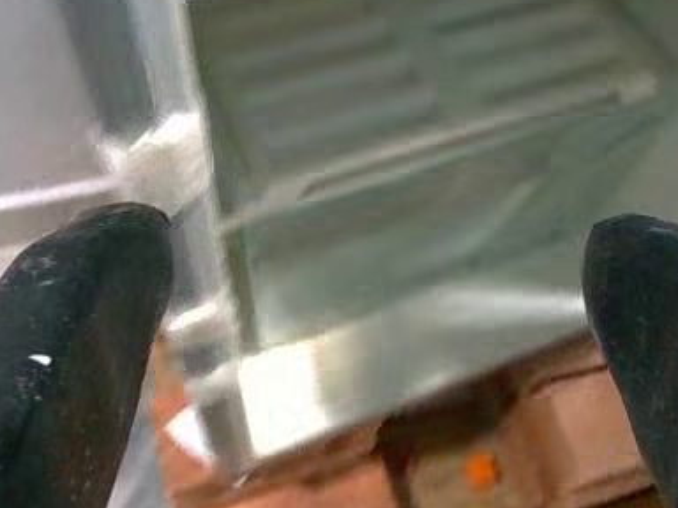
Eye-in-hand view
### what is distance of point <456, 4> to the camera
49.3 cm

### How do point <673, 332> and point <223, 83> compare, which is closer to the camera?
Point <673, 332>

### camera to point <549, 73> distance pls
46.7 cm

### What distance separates point <625, 83> from the camera?
47.2 cm

